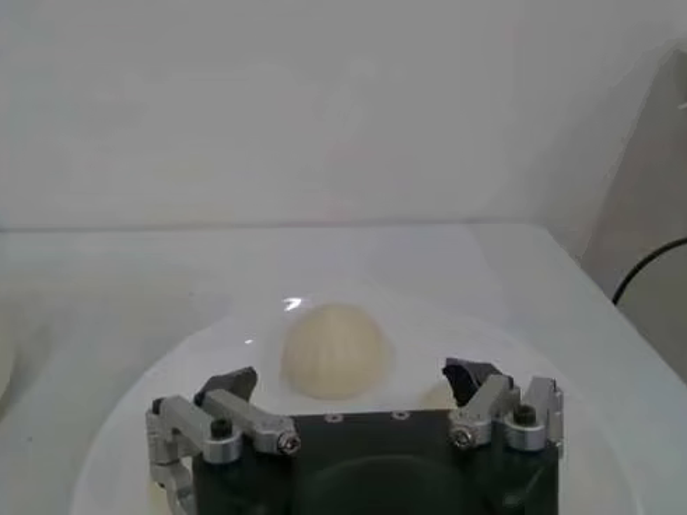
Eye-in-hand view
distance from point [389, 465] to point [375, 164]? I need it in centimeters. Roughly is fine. 48 centimetres
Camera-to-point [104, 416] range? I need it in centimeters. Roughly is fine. 33 centimetres
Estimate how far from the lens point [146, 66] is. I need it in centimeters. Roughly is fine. 52 centimetres
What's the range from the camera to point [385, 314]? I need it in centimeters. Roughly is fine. 43 centimetres
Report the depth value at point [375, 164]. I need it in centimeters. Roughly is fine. 58 centimetres
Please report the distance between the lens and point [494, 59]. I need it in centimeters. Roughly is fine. 52 centimetres
